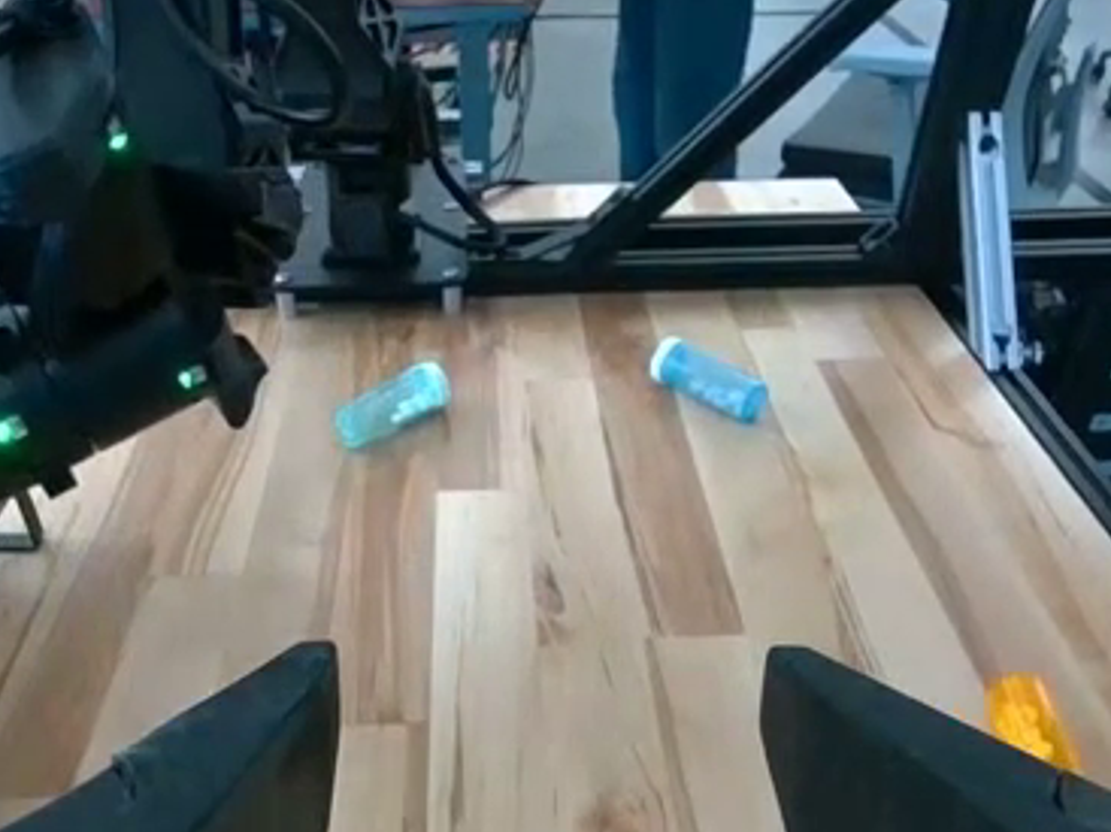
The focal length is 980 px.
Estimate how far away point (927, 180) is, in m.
0.601
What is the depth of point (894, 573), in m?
0.437
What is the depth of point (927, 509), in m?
0.470
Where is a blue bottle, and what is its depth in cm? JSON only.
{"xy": [688, 367], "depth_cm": 54.1}
